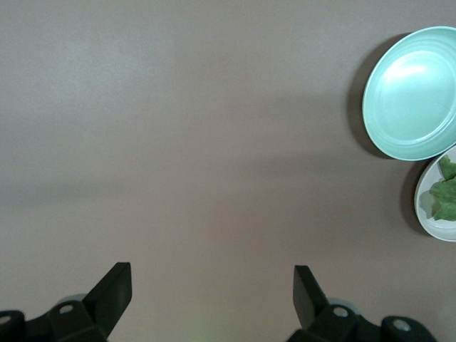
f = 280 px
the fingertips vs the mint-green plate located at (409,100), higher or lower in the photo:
Lower.
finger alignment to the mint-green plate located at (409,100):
Right by 29.7 cm, up by 15.6 cm.
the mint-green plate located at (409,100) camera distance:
43.9 cm.
